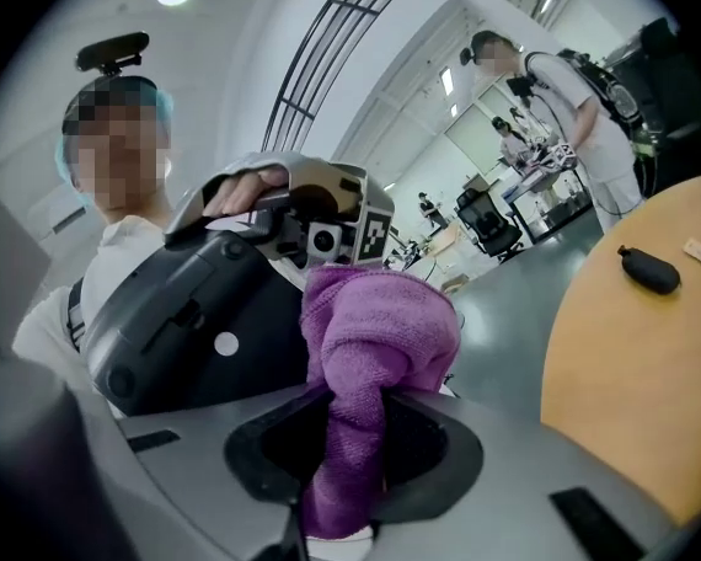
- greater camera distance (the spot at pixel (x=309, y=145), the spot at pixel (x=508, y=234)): The spot at pixel (x=309, y=145).
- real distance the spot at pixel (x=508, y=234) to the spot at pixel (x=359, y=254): 242 cm.
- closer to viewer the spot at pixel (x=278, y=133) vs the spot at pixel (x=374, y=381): The spot at pixel (x=374, y=381).
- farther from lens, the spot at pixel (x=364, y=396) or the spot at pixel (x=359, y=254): The spot at pixel (x=359, y=254).
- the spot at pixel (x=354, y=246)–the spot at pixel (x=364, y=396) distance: 12 cm.
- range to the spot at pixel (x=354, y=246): 16 cm.
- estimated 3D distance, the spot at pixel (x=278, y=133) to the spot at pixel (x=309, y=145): 65 cm.
